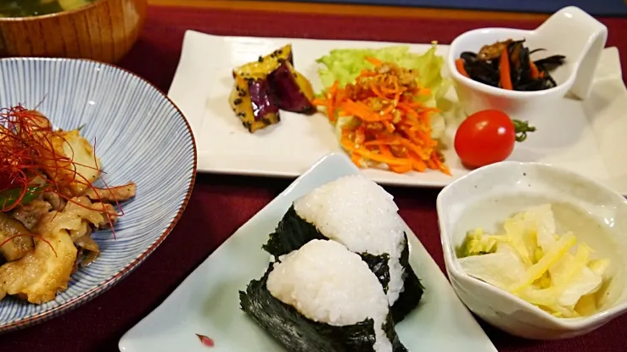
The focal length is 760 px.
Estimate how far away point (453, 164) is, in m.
0.43
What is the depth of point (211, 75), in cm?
49.0
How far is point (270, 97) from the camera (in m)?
0.45
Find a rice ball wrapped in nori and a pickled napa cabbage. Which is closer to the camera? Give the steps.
Rice ball wrapped in nori: pixel (330, 318), depth ≈ 30.2 cm
Pickled napa cabbage: pixel (538, 264), depth ≈ 34.0 cm
Depths: 30.2 < 34.0
Closer: rice ball wrapped in nori
